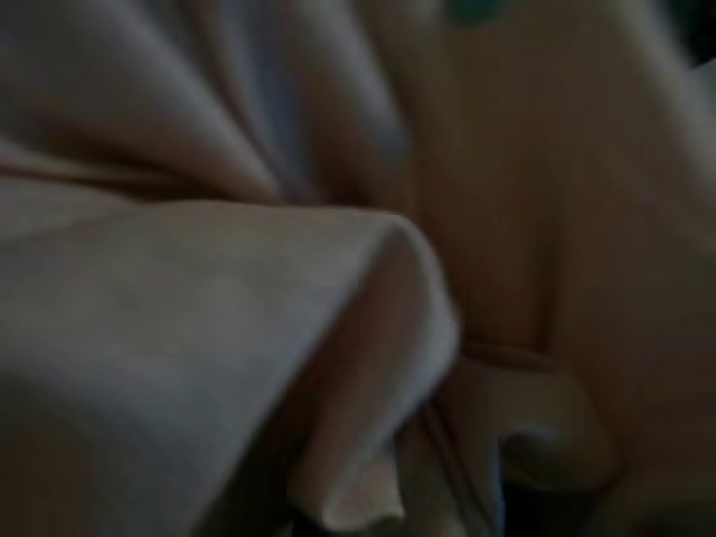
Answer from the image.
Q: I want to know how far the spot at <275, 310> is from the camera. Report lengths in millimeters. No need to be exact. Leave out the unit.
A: 59
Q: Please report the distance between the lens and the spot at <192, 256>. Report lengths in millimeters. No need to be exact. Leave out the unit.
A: 62
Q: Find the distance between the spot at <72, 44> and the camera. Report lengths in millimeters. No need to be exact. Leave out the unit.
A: 65
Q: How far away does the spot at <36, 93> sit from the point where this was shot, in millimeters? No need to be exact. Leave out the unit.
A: 69
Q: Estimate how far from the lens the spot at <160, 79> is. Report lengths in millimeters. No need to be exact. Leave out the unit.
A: 68
